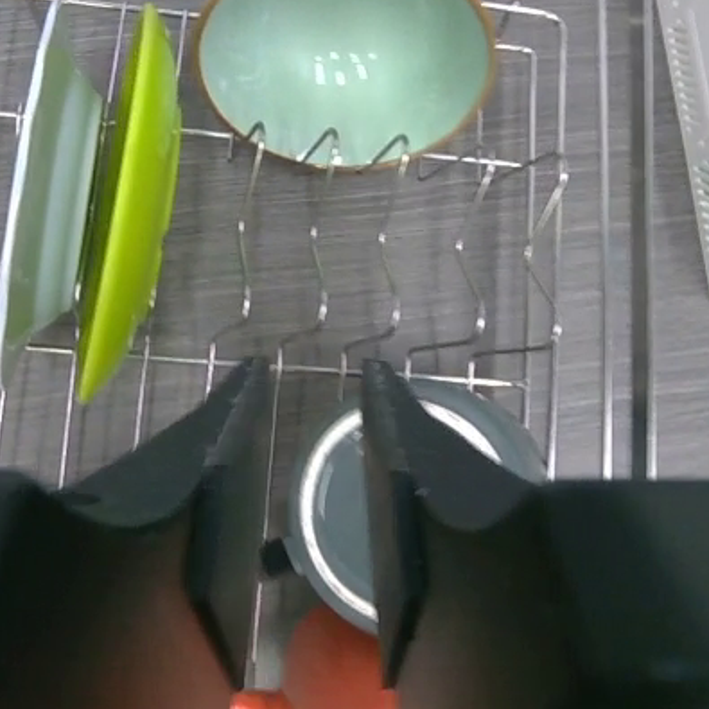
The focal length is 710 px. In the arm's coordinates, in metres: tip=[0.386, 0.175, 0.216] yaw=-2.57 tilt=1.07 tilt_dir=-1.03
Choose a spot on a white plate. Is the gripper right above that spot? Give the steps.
White plate: at (65, 105)
Going straight down, the gripper lands at: (296, 408)
Error right in the picture ~ -0.079 m
Error up in the picture ~ 0.091 m
Picture right, in the arm's axes = (cos(yaw), sin(yaw)) = (cos(-2.57), sin(-2.57)) = (-0.841, -0.541)
Picture up, in the arm's axes = (-sin(yaw), cos(yaw)) = (0.541, -0.841)
Move = error right * picture right + error up * picture up = -0.079 * (-0.841, -0.541) + 0.091 * (0.541, -0.841) = (0.116, -0.034) m
Target = tip + move = (0.386, 0.175) + (0.116, -0.034) = (0.502, 0.141) m
Distance to move = sqrt(0.116**2 + (-0.034)**2) = 0.121 m
Lined up (within 0.02 m)? 0.121 >= 0.02, so no
